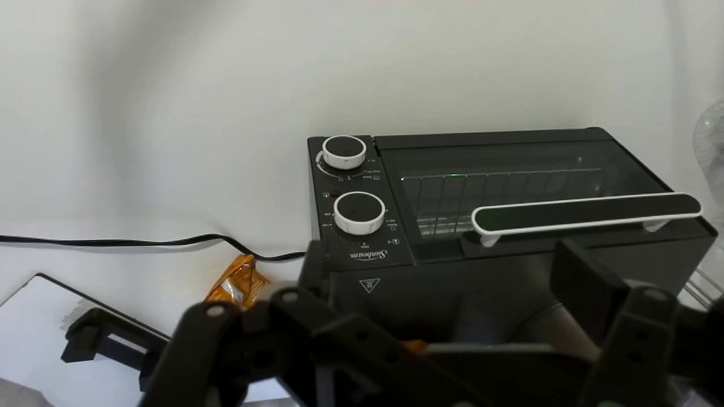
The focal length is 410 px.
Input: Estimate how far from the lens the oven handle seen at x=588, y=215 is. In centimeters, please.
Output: 32.8
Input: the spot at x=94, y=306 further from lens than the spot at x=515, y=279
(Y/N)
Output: Y
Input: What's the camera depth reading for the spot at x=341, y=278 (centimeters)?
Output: 31.3
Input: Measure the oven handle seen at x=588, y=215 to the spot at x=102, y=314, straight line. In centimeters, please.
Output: 55.9
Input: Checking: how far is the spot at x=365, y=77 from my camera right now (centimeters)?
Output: 42.9
